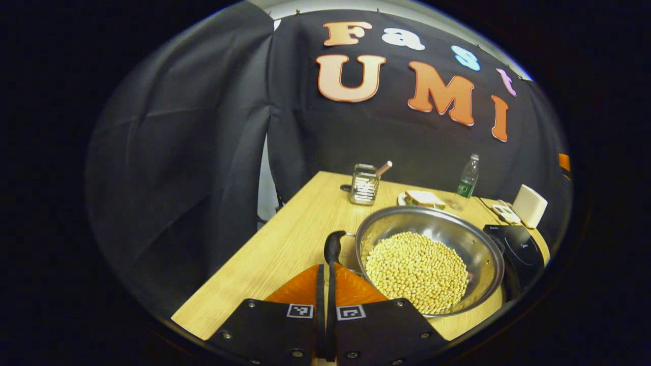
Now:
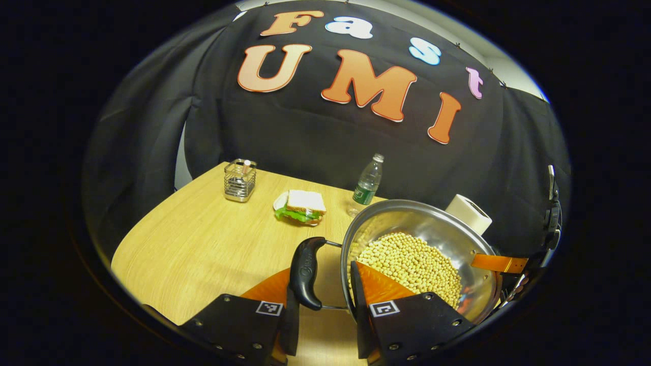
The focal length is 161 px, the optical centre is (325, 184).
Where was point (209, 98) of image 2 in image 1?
[287, 108]
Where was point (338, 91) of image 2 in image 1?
[422, 100]
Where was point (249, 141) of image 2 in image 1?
[340, 150]
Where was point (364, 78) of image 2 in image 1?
[438, 88]
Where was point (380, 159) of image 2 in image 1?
[476, 158]
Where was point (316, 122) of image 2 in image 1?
[407, 129]
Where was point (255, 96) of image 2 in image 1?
[341, 105]
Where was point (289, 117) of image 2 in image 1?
[382, 125]
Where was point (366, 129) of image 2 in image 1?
[447, 134]
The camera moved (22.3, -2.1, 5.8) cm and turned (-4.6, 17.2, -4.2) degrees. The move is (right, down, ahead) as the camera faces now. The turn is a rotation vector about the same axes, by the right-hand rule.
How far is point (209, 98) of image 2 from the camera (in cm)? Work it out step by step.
In image 1: (287, 108)
Lens distortion: too large to triangulate
Estimated depth ≈ 51.6 cm
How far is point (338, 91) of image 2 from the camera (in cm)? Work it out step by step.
In image 1: (422, 100)
Lens distortion: too large to triangulate
Estimated depth ≈ 51.5 cm
